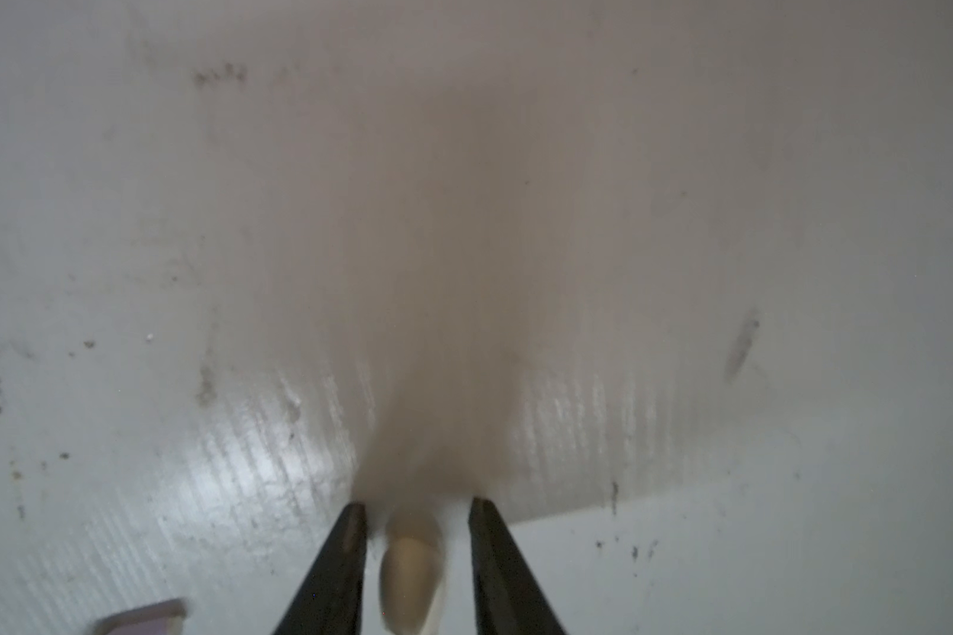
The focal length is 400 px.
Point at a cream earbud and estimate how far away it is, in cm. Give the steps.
Position in the image: (409, 582)
Endpoints: (380, 576), (445, 580)
Span in pixels = √((445 - 380)² + (580 - 576)²) = 65 px
Physical span ≈ 1.6 cm
Depth = focal length × physical span / span in pixels = 400 × 1.6 / 65 = 9.8 cm
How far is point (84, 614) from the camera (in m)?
0.101
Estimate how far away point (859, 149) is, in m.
0.079
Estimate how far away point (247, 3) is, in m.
0.068
